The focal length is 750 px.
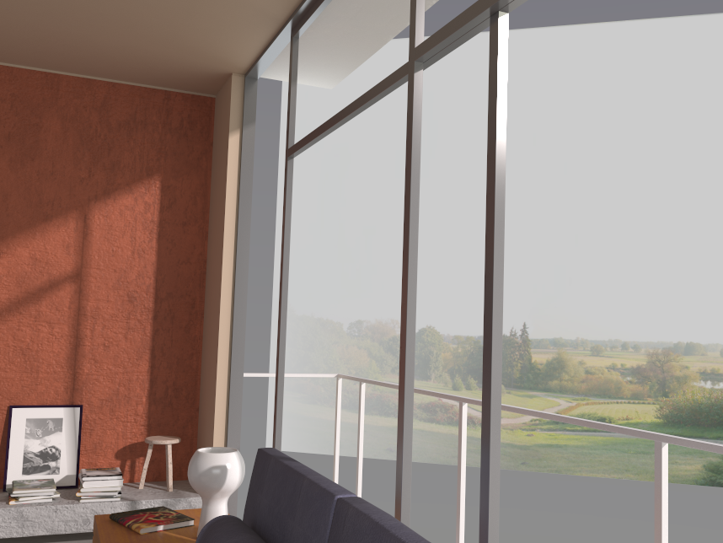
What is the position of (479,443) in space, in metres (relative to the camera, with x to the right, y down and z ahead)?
(3.33, 4.86, 21.13)

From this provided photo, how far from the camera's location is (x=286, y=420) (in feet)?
75.2

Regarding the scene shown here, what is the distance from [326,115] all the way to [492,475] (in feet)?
72.2

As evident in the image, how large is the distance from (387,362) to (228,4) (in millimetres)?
18556

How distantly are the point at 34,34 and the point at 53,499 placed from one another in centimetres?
291

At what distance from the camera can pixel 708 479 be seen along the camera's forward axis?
1930 cm

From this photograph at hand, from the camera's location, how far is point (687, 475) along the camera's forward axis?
19469mm

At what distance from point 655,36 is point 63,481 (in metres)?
20.2

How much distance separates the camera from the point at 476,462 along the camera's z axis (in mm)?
21110

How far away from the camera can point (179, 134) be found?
18.5 feet

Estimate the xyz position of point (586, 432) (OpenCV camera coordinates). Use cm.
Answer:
(615, 440, 2029)

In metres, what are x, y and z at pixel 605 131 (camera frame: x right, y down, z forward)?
(6.85, -3.92, 20.84)

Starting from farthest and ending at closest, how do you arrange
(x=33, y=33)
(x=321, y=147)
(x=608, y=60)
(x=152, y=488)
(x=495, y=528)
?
(x=321, y=147) → (x=608, y=60) → (x=152, y=488) → (x=33, y=33) → (x=495, y=528)

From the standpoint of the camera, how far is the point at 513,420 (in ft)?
68.6

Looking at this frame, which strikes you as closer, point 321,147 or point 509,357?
point 509,357

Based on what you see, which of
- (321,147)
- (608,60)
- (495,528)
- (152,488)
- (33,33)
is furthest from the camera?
(321,147)

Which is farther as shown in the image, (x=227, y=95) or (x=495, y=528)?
(x=227, y=95)

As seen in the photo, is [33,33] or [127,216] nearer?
[33,33]

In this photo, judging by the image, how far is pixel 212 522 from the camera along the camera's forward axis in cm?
255

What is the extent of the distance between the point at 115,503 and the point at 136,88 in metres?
2.91

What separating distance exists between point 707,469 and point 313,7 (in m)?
19.1

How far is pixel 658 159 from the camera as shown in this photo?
20.4 metres

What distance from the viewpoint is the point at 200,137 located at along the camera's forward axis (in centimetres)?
569
